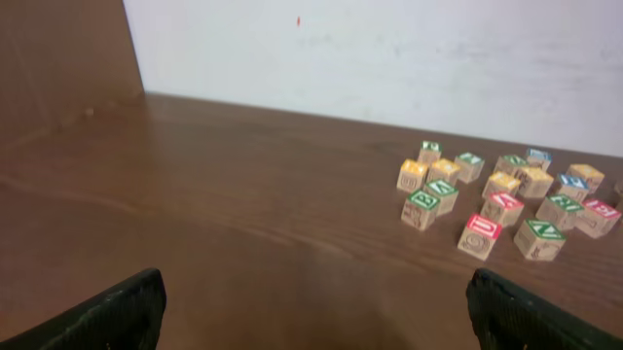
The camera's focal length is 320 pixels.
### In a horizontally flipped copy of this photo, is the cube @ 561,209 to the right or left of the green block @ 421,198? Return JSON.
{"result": "left"}

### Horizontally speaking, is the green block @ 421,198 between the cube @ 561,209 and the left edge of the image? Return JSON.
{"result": "yes"}

